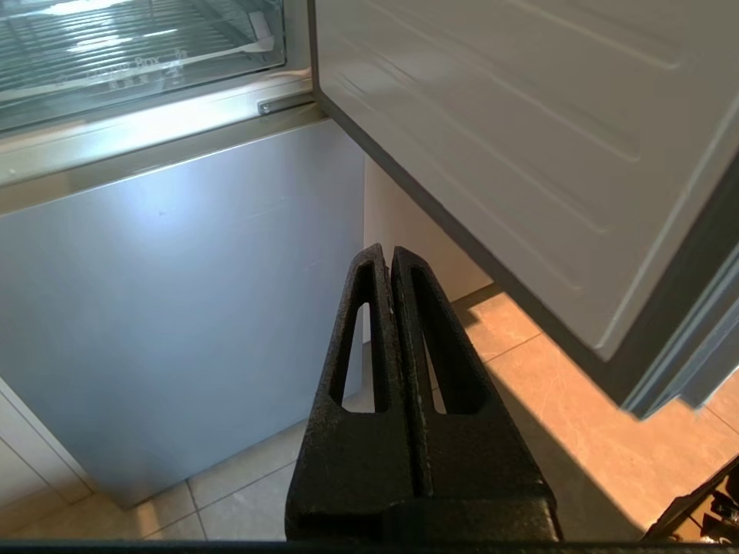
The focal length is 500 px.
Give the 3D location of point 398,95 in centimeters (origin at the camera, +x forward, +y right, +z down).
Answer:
(53.1, 2.9, -19.3)

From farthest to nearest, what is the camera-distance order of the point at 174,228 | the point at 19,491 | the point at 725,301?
the point at 19,491 > the point at 174,228 > the point at 725,301

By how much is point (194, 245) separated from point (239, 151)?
6.26 inches

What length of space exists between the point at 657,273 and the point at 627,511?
1.03m

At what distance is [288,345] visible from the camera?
1002 millimetres

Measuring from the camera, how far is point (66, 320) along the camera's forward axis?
69.6 centimetres

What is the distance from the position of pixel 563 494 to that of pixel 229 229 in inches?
36.99

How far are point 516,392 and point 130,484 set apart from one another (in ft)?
3.10

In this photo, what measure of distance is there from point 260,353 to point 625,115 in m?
0.80

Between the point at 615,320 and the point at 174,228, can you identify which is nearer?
the point at 615,320

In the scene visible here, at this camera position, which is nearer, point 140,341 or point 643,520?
point 140,341

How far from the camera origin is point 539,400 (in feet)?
4.28

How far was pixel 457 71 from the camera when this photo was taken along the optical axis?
43.5 cm

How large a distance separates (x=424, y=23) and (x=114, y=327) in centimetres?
61.1

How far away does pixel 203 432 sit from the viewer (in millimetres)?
1034

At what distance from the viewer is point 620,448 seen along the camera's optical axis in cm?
122.3

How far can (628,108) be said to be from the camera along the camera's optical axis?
11.97 inches

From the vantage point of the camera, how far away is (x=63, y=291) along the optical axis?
0.66 metres

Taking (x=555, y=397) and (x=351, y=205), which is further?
(x=555, y=397)

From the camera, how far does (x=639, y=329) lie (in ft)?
1.14

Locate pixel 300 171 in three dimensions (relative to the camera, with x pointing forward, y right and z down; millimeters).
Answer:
(759, -107, -161)

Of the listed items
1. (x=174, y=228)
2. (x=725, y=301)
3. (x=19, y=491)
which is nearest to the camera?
(x=725, y=301)

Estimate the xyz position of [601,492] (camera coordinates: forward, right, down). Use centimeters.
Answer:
(114.3, 52.2, 48.8)
